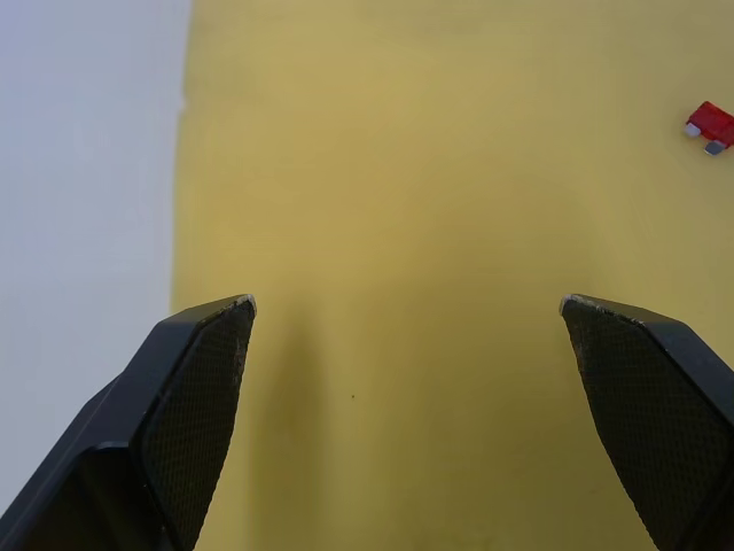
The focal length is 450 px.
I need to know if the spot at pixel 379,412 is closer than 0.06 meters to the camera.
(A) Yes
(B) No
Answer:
(B)
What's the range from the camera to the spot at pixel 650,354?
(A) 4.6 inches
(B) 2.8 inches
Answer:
(B)
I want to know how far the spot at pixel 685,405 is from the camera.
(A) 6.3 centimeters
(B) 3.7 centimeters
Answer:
(A)
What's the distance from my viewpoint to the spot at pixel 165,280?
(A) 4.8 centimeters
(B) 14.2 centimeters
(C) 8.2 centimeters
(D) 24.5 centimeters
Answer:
(B)
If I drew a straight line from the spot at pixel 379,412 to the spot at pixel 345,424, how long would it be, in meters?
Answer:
0.009 meters
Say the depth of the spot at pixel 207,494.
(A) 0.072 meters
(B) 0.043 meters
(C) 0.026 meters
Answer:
(A)
